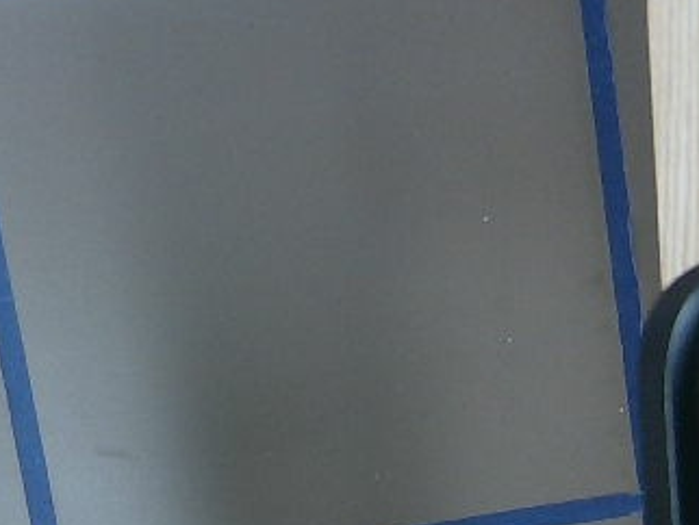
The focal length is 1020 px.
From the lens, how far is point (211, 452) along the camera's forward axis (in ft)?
1.282

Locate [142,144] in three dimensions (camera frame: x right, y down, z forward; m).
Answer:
(-0.078, -0.044, 0.383)

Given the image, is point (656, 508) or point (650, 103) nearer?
point (656, 508)

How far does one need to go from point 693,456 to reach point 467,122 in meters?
0.252

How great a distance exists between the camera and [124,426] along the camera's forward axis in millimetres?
387

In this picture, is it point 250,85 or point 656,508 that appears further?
point 250,85

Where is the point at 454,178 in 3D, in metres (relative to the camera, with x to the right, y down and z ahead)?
(0.040, -0.032, 0.393)

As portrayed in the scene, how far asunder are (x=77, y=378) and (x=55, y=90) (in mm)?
109

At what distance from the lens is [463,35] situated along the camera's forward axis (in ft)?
1.279

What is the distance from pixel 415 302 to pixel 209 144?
0.325 feet

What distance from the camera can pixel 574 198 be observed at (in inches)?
15.60

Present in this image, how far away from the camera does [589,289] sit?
399 millimetres

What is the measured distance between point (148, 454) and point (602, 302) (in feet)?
0.612

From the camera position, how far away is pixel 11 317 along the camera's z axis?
382 mm

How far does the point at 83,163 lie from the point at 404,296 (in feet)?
0.431

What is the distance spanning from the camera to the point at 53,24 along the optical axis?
378 millimetres

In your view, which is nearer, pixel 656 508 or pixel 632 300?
pixel 656 508

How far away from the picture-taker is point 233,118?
0.385 m

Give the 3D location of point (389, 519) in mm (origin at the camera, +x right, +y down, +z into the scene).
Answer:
(16, 102, 398)

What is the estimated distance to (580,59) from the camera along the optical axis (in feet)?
1.292

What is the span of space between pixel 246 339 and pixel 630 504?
0.548 feet
